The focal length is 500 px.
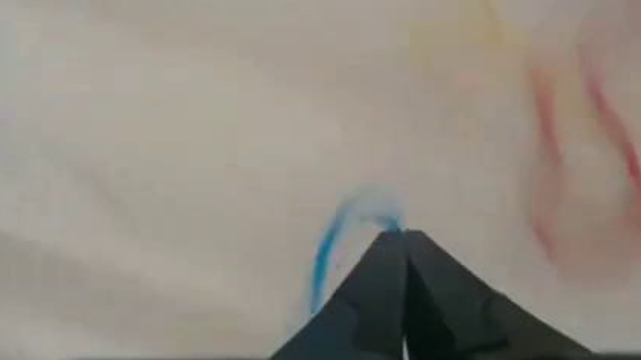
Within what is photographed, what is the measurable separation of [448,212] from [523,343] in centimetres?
12.2

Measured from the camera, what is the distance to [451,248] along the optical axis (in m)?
0.178

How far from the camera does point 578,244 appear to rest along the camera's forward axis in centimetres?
17.0

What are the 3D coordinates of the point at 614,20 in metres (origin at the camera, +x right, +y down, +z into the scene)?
(0.099, -0.054, 0.158)

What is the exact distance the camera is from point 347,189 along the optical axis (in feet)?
0.597

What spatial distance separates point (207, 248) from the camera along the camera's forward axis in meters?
0.194

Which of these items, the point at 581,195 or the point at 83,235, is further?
the point at 83,235

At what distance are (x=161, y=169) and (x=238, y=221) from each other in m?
0.035

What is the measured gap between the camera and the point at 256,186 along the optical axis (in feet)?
0.616

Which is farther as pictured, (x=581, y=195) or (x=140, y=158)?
(x=140, y=158)

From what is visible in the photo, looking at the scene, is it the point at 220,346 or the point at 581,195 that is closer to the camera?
the point at 581,195

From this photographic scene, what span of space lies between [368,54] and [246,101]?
0.048m

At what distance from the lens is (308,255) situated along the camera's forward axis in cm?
18.8

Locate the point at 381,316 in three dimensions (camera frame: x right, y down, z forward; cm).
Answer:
(0.8, 1.8, 6.4)

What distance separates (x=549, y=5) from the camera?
162 millimetres

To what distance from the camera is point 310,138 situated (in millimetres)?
182

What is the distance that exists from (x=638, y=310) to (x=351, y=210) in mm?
108

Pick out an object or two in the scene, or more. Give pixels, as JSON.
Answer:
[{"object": "thin blue rubber band", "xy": [333, 242]}]
